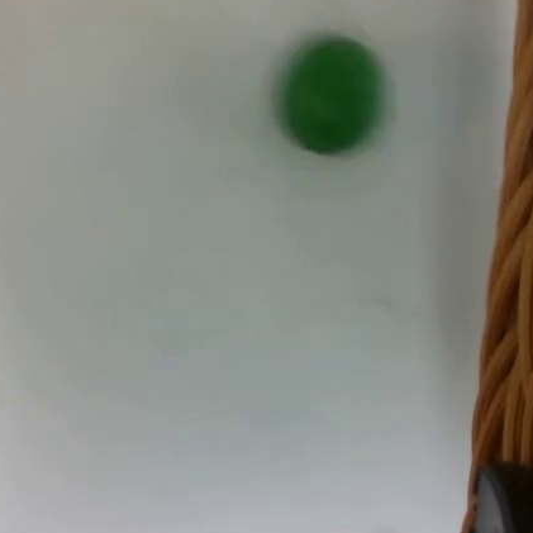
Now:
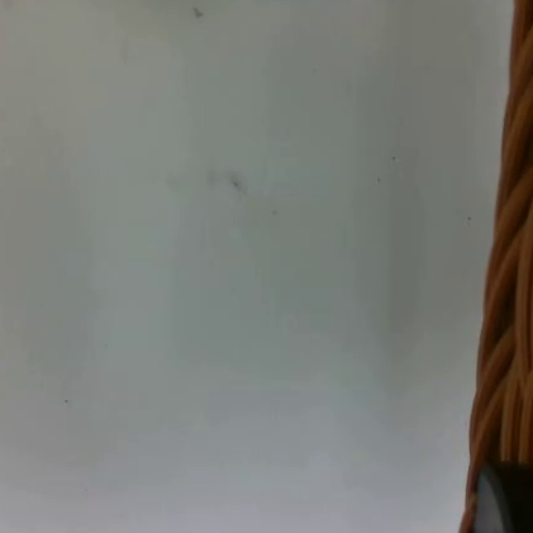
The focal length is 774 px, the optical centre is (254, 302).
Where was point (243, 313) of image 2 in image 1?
[399, 407]
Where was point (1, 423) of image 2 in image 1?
[216, 519]
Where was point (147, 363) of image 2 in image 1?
[323, 459]
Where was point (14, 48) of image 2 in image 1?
[198, 225]
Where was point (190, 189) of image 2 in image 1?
[344, 310]
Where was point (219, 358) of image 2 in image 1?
[383, 448]
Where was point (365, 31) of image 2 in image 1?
[482, 148]
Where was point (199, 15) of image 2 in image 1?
[338, 167]
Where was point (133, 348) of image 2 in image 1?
[311, 448]
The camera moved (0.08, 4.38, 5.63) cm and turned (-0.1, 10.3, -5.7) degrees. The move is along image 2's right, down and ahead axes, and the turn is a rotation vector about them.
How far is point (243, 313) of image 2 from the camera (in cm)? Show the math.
In image 1: (399, 407)
Lens distortion: small
Without the rotation = (399, 407) rotated by (0.1, -10.3, 5.7) degrees = (248, 411)
Parallax in y = 411 − 313 = 98 px
Pixels from centre = 411 − 302 = 109 px
Depth = (focal length × move down − pixels from centre × move ahead) ÷ parallax = (774 × 4.38 − 109 × 5.63) ÷ 98 = (3390.12 − 613.67) ÷ 98 = 2776.45 ÷ 98 = 28.3 cm
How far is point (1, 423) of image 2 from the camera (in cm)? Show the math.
In image 1: (216, 519)
Lens distortion: small
Without the rotation = (216, 519) rotated by (0.1, -10.3, 5.7) degrees = (52, 512)
Parallax in y = 512 − 423 = 89 px
Pixels from centre = 512 − 302 = 210 px
Depth = (focal length × move down − pixels from centre × move ahead) ÷ parallax = (774 × 4.38 − 210 × 5.63) ÷ 89 = (3390.12 − 1182.3) ÷ 89 = 2207.82 ÷ 89 = 24.8 cm
